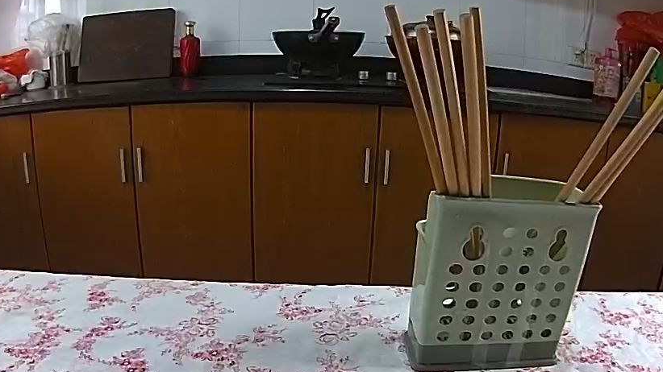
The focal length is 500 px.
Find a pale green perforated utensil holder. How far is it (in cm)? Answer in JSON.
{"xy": [499, 263], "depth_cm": 33.8}
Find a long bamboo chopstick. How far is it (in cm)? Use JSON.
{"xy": [392, 16], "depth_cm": 25.5}
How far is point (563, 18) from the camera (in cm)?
177.8
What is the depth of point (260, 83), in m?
1.498
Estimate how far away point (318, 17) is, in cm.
146.4
